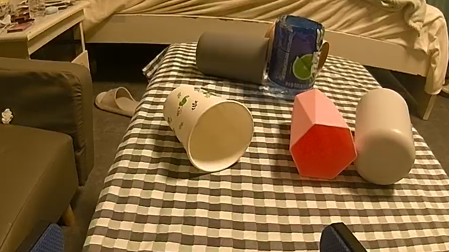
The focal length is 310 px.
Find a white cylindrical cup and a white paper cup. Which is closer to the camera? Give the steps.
White cylindrical cup: pixel (385, 143), depth ~ 25.9 cm
White paper cup: pixel (215, 128), depth ~ 28.8 cm
Comparison: 25.9 < 28.8
Closer: white cylindrical cup
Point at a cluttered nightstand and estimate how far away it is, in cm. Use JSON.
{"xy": [53, 35], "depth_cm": 102.7}
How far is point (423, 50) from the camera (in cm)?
118.0
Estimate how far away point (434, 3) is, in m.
2.263
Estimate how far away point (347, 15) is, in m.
1.202
